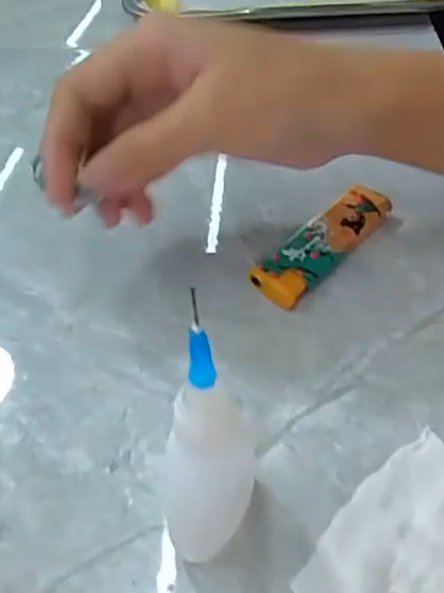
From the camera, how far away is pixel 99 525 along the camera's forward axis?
0.638 ft

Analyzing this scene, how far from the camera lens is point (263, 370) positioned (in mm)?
231

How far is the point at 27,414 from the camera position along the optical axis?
22.0 centimetres

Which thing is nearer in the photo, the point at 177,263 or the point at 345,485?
the point at 345,485

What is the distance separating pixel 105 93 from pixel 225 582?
0.533ft

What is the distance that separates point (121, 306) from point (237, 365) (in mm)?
57

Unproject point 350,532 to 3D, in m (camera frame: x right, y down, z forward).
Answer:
(0.038, 0.069, 0.190)

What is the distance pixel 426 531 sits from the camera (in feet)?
0.618

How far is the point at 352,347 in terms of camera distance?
0.774ft

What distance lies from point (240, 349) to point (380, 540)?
8.0cm

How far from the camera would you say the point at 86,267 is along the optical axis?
0.878 ft

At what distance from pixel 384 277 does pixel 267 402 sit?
0.080 m

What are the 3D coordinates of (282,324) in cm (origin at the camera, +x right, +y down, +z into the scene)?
(2.4, 1.1, 24.4)

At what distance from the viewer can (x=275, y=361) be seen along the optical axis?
234 mm

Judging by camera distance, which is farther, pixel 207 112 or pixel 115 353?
pixel 115 353

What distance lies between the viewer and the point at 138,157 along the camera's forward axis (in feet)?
0.696

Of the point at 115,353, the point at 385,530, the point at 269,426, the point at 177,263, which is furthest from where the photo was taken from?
the point at 177,263

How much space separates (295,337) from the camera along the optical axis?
239 mm

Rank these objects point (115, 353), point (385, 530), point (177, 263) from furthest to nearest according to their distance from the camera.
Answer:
point (177, 263)
point (115, 353)
point (385, 530)

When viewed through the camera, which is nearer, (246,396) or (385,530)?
(385,530)

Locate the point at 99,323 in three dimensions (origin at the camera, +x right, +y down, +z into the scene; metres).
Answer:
(-0.049, 0.010, 0.247)

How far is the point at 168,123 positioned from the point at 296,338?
95mm

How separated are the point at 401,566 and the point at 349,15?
365 millimetres
